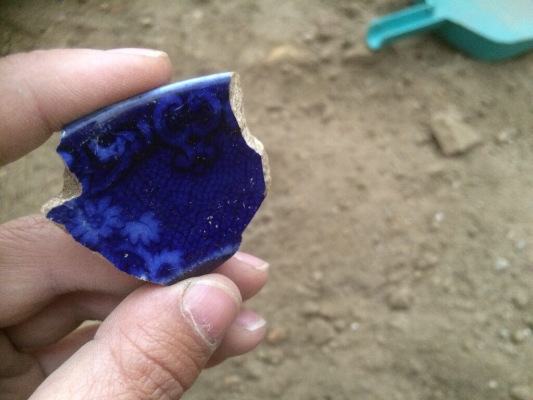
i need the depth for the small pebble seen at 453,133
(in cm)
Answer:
71.8
